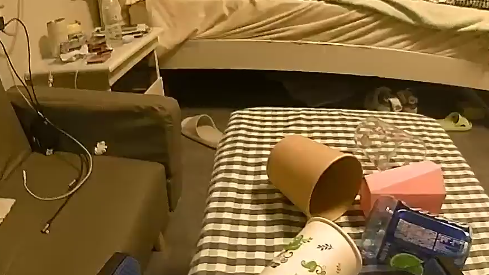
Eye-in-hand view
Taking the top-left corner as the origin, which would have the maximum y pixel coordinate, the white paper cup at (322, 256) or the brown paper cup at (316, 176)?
the white paper cup
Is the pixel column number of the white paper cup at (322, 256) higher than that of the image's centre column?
yes
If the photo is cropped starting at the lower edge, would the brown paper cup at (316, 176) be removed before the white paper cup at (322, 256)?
no
